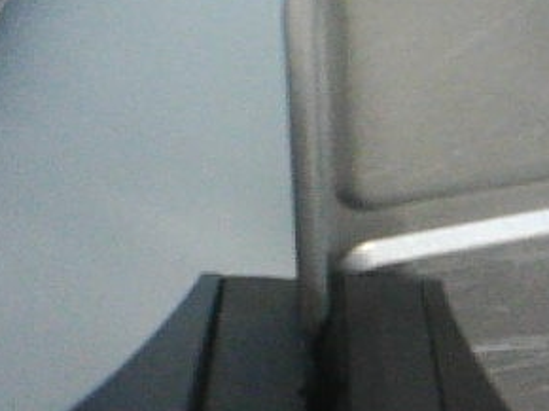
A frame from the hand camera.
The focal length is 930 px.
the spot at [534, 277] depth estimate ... 14.7 centimetres.
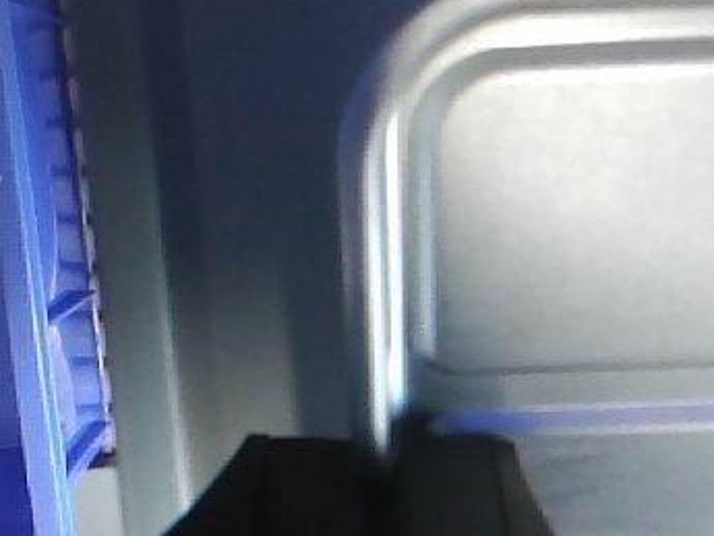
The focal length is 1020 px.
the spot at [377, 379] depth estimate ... 11.2 centimetres.
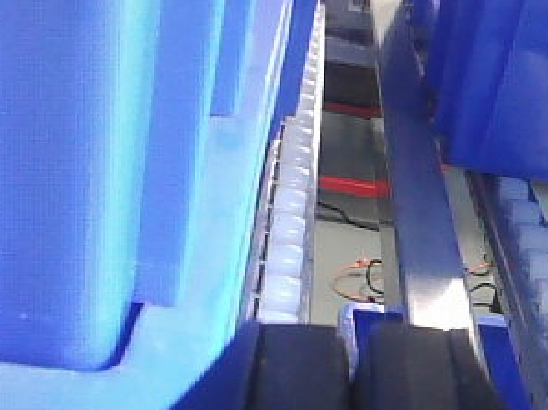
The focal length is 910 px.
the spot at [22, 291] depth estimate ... 18.1 centimetres.
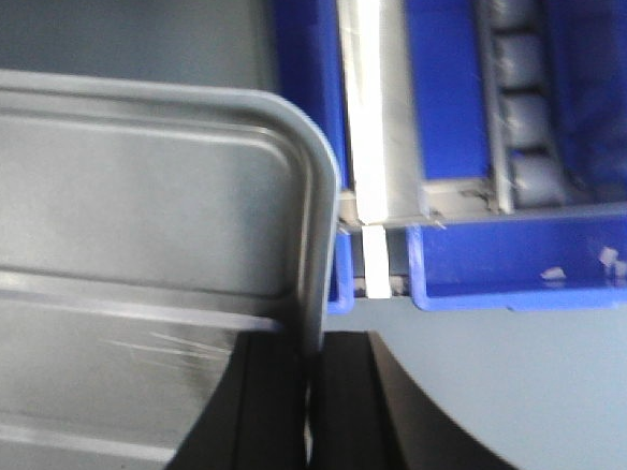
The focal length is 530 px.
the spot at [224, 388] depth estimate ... 9.2 centimetres.
